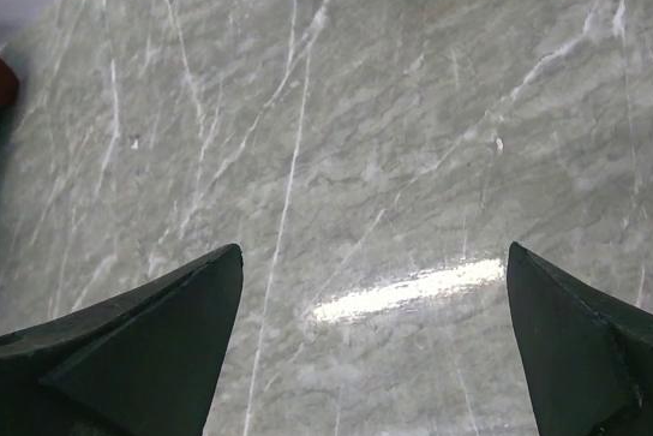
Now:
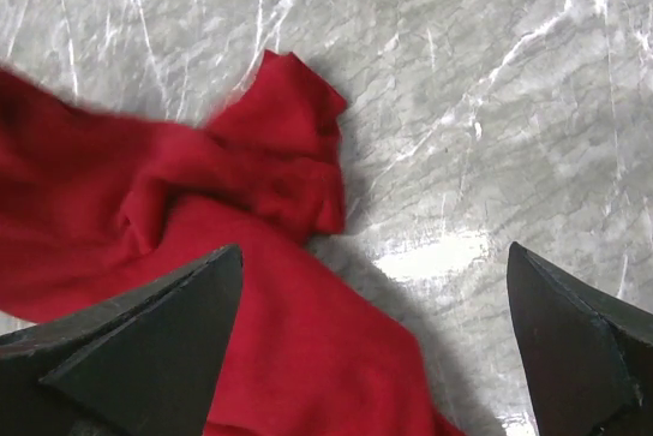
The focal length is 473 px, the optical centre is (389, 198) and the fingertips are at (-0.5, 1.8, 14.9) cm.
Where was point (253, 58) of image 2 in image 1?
[285, 76]
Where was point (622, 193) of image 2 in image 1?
[639, 207]
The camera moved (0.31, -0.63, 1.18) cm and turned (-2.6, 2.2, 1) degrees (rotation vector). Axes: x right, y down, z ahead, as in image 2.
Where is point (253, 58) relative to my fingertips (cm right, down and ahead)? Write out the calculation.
Same point in image 1: (285, 76)
Lens distortion: small
Corrected for the turn = (285, 76) rotated by (2.6, -2.2, -1) degrees = (262, 54)
Parallax in x = 262 - 253 = 9 px, too small to triangulate
Depth by eye ≈ 35.4 cm
Right of the camera = (x - centre x) · depth / focal length = (253 - 389) · 35.4 / 473 = -10.2 cm
Down from the camera = (y - centre y) · depth / focal length = (58 - 198) · 35.4 / 473 = -10.5 cm
From the fingertips = (right, down, depth) - fingertips = (-10.2, -10.5, 35.4) - (-0.5, 1.8, 14.9) = (-9.7, -12.3, 20.5) cm
Between the fingers? no
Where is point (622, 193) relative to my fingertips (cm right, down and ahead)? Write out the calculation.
Same point in image 1: (639, 207)
Lens distortion: small
Corrected for the turn = (639, 207) rotated by (2.6, -2.2, -1) degrees = (616, 181)
Parallax in y = 181 - 193 = -12 px
Pixels from centre = 181 - 198 = -17 px
Depth = (focal length · move down - pixels from centre · move ahead) / parallax = (473 · (-0.63) - (-17) · 1.18) / (-12) = (-297.99 - (-20.06)) / (-12) = -277.93 / (-12) = 23.2 cm
Right of the camera = (x - centre x) · depth / focal length = (622 - 389) · 23.2 / 473 = 11.4 cm
Down from the camera = (y - centre y) · depth / focal length = (193 - 198) · 23.2 / 473 = -0.2 cm
From the fingertips = (right, down, depth) - fingertips = (11.4, -0.2, 23.2) - (-0.5, 1.8, 14.9) = (11.9, -2.0, 8.3) cm
Between the fingers? no
